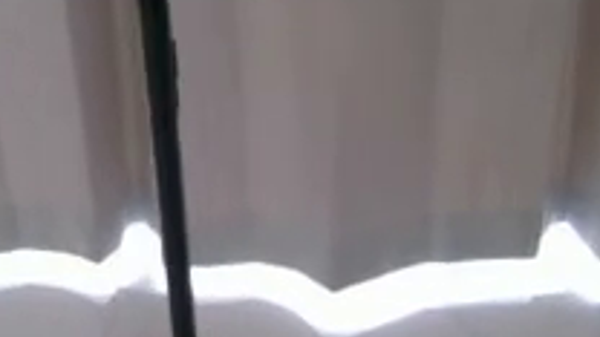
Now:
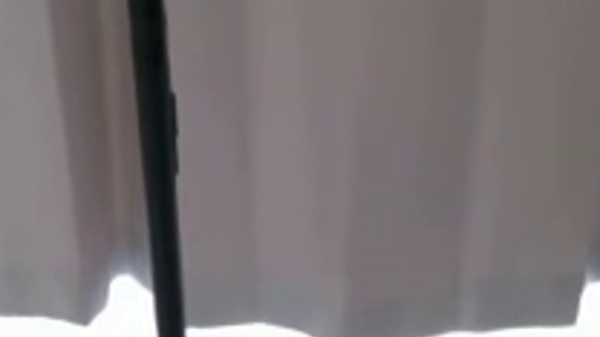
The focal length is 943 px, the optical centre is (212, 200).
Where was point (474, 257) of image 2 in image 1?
[450, 201]
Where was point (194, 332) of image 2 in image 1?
[198, 270]
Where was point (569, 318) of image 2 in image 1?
[531, 250]
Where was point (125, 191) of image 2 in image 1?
[132, 147]
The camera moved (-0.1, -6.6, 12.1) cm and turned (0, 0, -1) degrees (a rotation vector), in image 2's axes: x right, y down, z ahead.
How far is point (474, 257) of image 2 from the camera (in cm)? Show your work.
In image 1: (450, 201)
Lens distortion: small
With the camera's turn undone = (450, 201) rotated by (0, 0, 1) degrees = (450, 205)
Shift in y = 205 - 257 = -52 px
Pixels from centre = 205 - 200 = 5 px
Depth = (focal length * move down - pixels from centre * move ahead) / shift = (943 * (-6.6) - 5 * 12.1) / (-52) = (-6223.8 - 60.5) / (-52) = -6284.3 / (-52) = 120.9 cm
